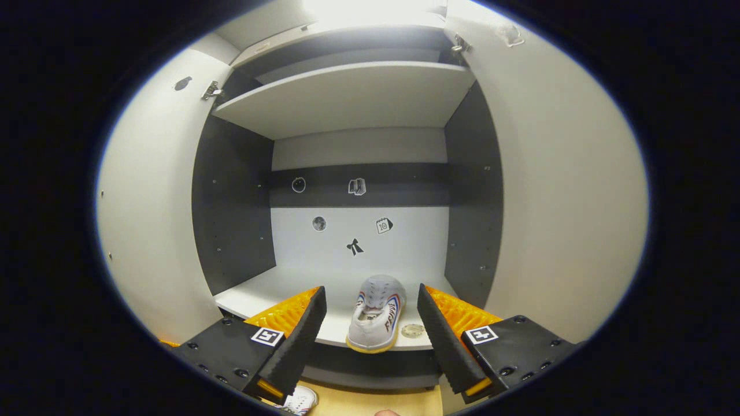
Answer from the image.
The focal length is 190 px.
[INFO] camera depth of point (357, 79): 9 inches
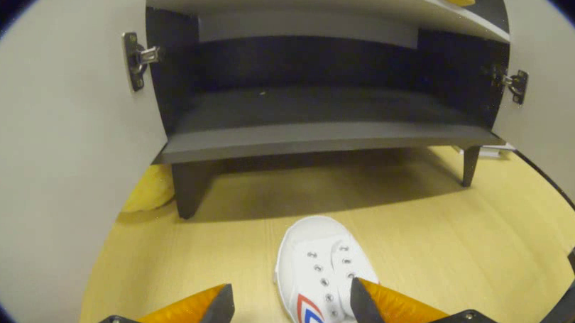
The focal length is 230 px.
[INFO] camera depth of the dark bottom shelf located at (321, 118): 10 inches
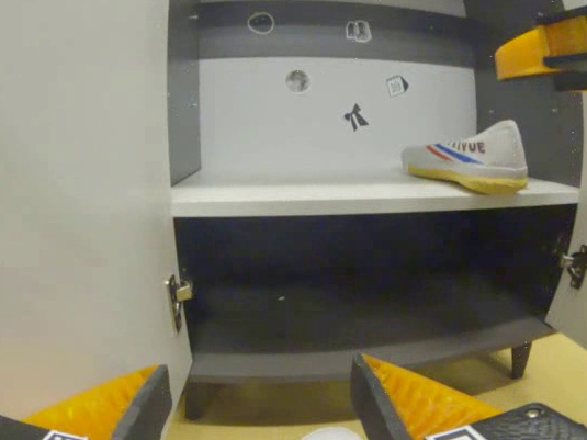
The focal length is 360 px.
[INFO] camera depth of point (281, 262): 22 inches
